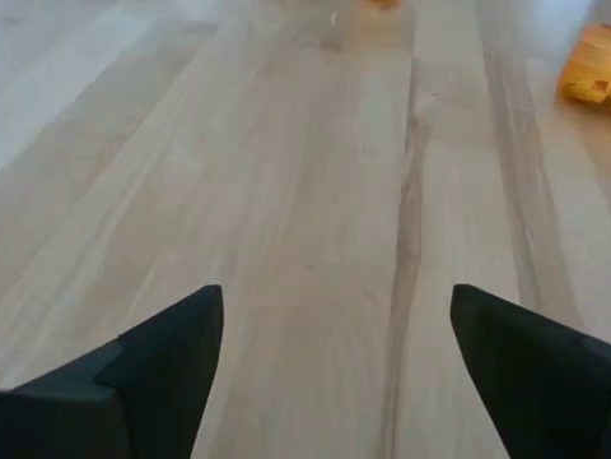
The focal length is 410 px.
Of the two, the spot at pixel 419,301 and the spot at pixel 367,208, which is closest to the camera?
spot at pixel 419,301

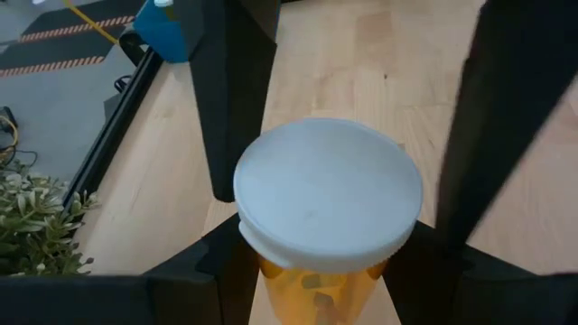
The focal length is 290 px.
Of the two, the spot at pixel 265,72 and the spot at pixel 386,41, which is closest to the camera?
spot at pixel 265,72

